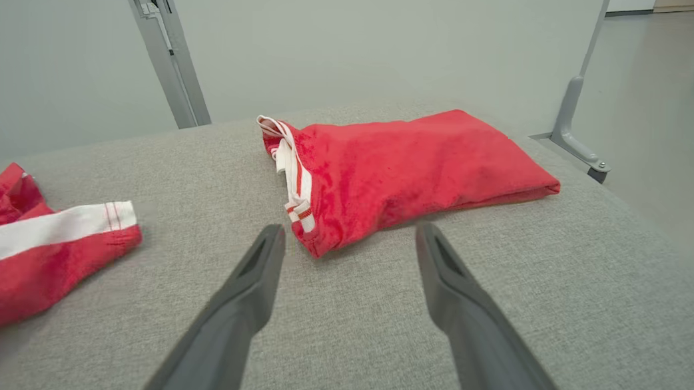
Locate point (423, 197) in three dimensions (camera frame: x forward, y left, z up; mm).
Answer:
(234, -54, -2)

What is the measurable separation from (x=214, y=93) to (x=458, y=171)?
637mm

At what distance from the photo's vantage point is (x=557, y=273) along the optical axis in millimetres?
205

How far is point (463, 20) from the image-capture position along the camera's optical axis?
0.749 m

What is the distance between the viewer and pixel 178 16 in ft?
2.054

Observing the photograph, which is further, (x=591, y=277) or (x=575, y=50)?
(x=575, y=50)

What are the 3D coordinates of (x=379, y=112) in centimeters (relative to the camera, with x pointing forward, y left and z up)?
(43.4, -4.1, 10.7)

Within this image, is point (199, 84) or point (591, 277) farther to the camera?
point (199, 84)

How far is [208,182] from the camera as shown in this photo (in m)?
0.297

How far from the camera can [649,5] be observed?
2.959 meters

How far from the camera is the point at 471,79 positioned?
0.837m

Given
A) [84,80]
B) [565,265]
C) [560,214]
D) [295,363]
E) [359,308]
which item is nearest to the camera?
[295,363]

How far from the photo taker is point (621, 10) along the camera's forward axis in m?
2.945

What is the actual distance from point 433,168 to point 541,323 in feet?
0.401

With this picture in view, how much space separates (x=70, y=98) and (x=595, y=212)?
0.878 meters

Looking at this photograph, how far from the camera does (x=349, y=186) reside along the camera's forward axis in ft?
0.771

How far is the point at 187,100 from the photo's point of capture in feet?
2.334

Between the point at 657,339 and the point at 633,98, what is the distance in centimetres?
183.2

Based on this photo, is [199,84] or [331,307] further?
[199,84]

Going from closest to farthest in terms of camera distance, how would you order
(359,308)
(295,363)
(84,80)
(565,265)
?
1. (295,363)
2. (359,308)
3. (565,265)
4. (84,80)

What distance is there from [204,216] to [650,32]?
340.9 centimetres

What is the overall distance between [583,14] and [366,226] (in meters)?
0.918

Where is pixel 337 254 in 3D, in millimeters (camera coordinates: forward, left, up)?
(220, 7, -40)
